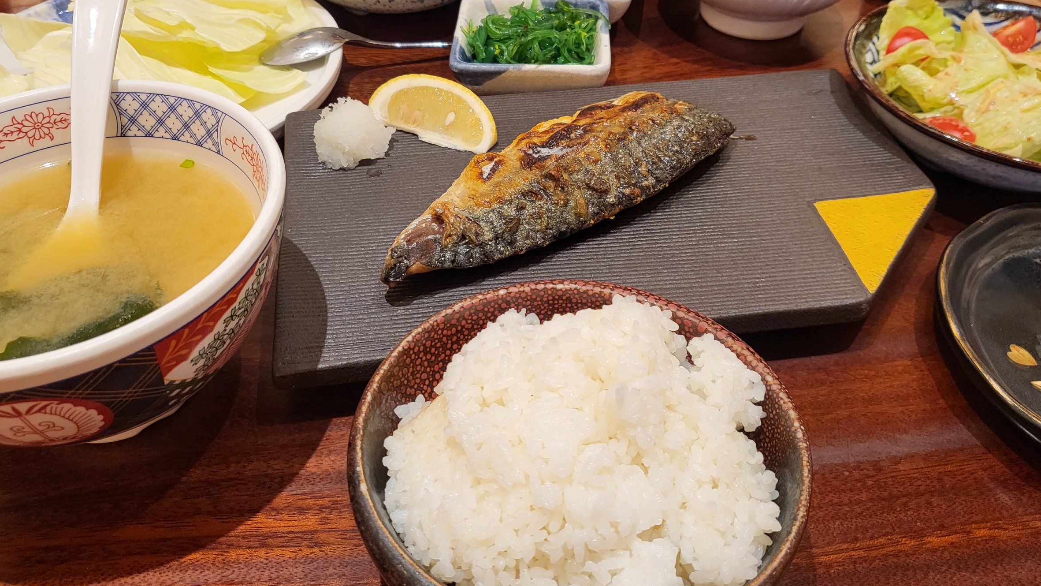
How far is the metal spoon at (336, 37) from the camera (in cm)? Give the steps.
Edge pixels: (262, 62), (450, 42)
Real size parallel to the image plane: about 10.0 cm
Size in pixels = sqrt((450 - 262)^2 + (62 - 42)^2) = 189 px
Focal length: about 900 px
Distance = focal length * real size / size in pixels = 900 * 10.0 / 189 = 47.6 cm
